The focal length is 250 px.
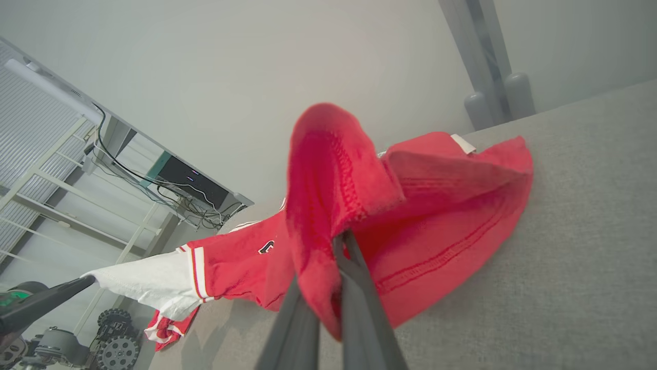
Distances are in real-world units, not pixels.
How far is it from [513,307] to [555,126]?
0.614 ft

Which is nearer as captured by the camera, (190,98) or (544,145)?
(544,145)

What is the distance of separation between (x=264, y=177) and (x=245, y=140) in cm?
17.9

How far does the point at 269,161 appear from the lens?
83.5 cm

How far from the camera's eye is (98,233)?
187.4 centimetres

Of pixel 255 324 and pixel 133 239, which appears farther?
pixel 133 239

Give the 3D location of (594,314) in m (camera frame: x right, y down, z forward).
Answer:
(0.157, 0.065, 0.141)

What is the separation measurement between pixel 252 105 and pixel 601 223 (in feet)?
2.23

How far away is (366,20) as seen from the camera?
0.43 metres

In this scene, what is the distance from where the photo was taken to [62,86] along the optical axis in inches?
33.92

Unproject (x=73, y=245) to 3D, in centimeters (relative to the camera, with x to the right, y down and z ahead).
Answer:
(-188.5, 30.2, 179.4)

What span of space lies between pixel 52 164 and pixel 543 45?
2595mm

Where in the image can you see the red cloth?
(436, 216)

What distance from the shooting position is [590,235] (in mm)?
165

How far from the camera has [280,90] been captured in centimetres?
59.4

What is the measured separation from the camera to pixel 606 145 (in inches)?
7.64

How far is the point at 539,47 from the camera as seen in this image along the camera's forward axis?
390mm

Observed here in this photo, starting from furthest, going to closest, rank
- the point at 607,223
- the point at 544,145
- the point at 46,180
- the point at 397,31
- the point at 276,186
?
the point at 46,180
the point at 276,186
the point at 397,31
the point at 544,145
the point at 607,223
